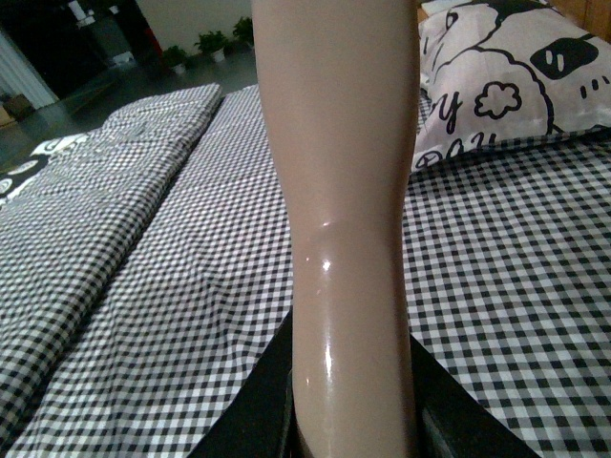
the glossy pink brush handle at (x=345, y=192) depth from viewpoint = 7.9 centimeters
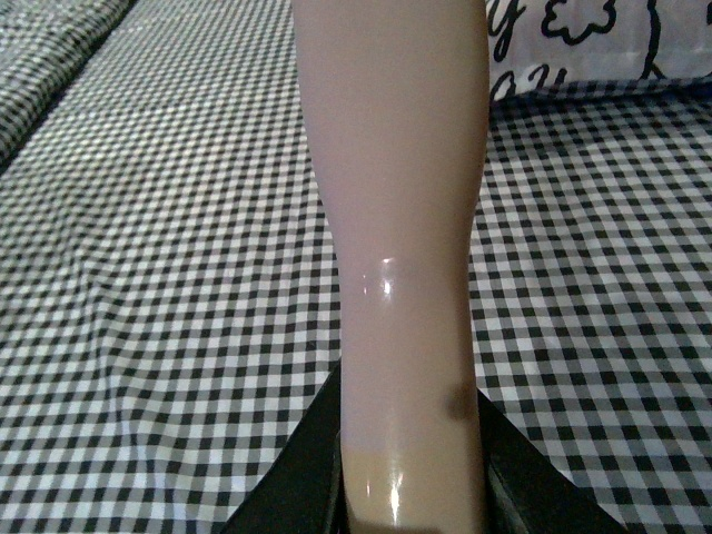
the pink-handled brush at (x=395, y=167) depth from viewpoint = 8.0 centimeters
